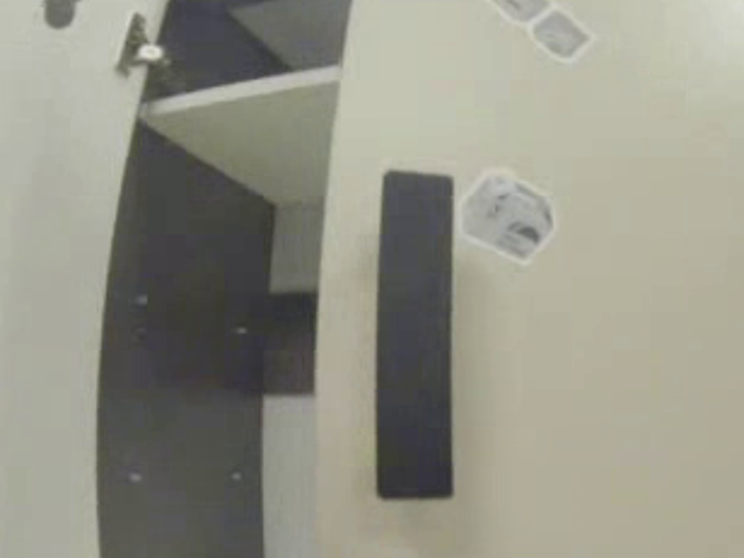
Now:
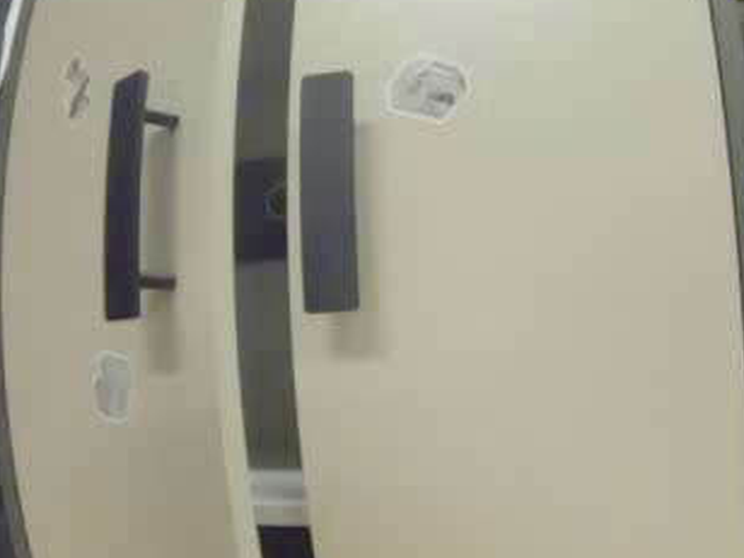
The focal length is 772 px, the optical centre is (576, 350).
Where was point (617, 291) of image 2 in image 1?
[685, 481]
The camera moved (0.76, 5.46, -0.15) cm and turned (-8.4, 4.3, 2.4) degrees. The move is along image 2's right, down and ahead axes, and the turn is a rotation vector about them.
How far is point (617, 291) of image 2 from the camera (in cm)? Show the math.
In image 1: (685, 481)
Lens distortion: too large to triangulate
Depth by eye ≈ 42.2 cm
